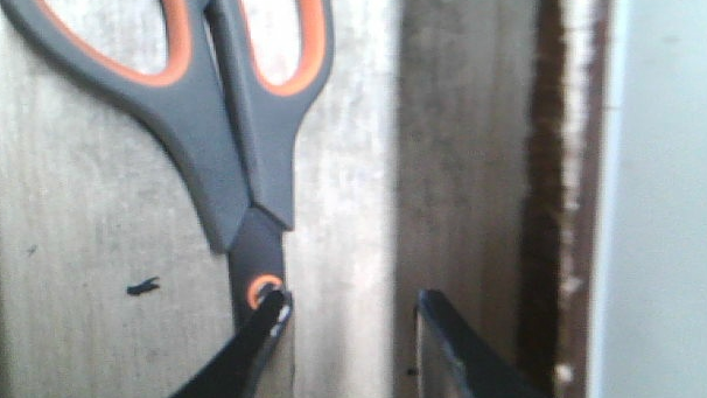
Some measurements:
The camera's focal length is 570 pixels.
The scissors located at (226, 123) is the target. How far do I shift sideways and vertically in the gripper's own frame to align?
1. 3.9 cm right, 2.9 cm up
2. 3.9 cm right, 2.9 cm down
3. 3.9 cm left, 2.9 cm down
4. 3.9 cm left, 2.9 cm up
4.

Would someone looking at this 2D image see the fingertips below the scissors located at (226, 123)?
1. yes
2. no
1.

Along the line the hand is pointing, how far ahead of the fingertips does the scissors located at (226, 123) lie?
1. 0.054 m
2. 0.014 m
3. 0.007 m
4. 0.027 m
1.

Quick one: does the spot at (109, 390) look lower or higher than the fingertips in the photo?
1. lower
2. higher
1.

